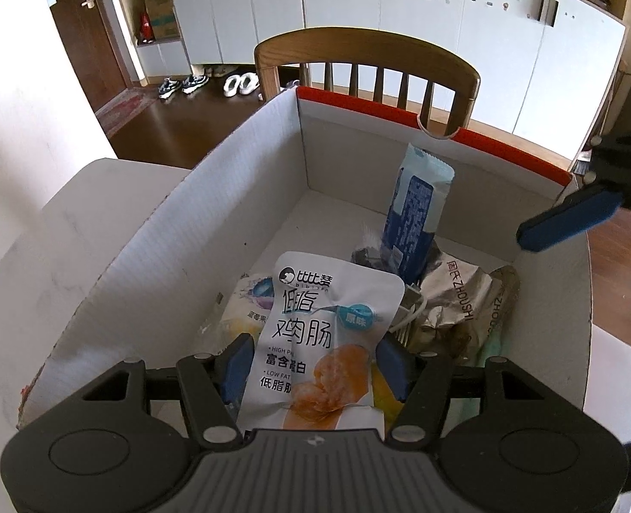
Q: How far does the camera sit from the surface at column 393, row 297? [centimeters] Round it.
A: 15
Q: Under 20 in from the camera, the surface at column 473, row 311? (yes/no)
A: yes
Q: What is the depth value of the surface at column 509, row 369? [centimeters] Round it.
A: 9
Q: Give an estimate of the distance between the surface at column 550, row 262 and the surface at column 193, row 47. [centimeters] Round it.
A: 251
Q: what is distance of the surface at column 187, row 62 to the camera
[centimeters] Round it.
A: 200
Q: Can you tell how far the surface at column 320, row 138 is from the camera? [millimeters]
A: 239
